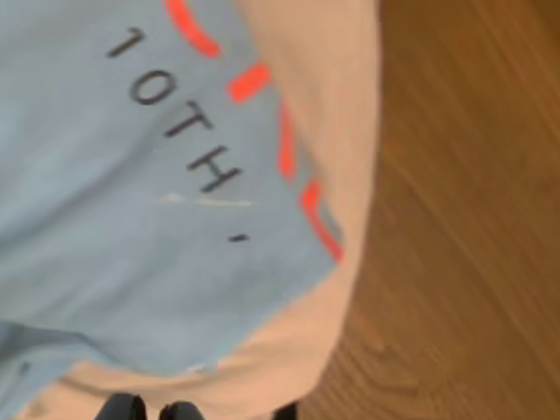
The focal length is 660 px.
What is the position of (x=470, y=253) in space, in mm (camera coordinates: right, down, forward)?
(129, 30, 491)

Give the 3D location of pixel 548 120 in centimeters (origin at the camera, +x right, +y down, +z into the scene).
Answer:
(19.4, -6.7, 52.8)

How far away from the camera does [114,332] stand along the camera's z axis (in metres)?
0.224

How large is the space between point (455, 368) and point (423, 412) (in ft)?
0.128

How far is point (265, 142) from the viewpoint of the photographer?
241 mm

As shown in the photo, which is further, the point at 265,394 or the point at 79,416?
the point at 265,394

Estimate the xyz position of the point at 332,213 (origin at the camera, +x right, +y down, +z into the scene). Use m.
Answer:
(0.021, 0.001, 0.297)

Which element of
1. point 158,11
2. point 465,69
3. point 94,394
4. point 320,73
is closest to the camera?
point 158,11

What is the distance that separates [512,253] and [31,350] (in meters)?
0.387

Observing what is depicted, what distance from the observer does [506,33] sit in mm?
512

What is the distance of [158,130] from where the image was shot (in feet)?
0.732

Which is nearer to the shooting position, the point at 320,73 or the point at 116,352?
the point at 116,352

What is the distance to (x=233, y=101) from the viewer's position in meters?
0.233

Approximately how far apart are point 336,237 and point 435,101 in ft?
0.781

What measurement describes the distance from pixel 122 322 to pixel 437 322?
0.300 m

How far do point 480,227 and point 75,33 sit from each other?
1.179 ft

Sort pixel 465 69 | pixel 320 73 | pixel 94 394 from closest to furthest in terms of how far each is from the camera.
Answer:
pixel 94 394 → pixel 320 73 → pixel 465 69

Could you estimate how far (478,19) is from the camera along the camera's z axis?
50.1cm

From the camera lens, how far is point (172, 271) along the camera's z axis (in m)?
0.235

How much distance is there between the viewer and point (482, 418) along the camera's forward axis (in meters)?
0.493

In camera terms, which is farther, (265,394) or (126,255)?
(265,394)

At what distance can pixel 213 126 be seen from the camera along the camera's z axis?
0.758 feet

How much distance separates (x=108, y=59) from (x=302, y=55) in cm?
9.2
